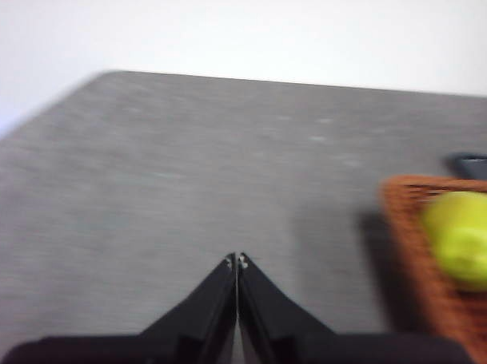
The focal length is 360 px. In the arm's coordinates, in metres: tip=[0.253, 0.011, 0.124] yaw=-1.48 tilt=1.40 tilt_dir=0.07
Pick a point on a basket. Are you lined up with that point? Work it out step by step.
Basket: at (456, 314)
Where the gripper would land, going straight down: below the picture
Error right in the picture: about 0.121 m
Error up in the picture: about 0.031 m
Picture right, in the arm's axes = (cos(yaw), sin(yaw)) = (cos(-1.48), sin(-1.48)) = (0.091, -0.996)
Picture up, in the arm's axes = (-sin(yaw), cos(yaw)) = (0.996, 0.091)
Move = error right * picture right + error up * picture up = 0.121 * (0.091, -0.996) + 0.031 * (0.996, 0.091) = (0.042, -0.118) m
Goal = tip + move = (0.253, 0.011) + (0.042, -0.118) = (0.295, -0.107) m
Distance to move = sqrt(0.042^2 + (-0.118)^2) = 0.125 m
Lined up (within 0.02 m)? 0.125 >= 0.02, so no
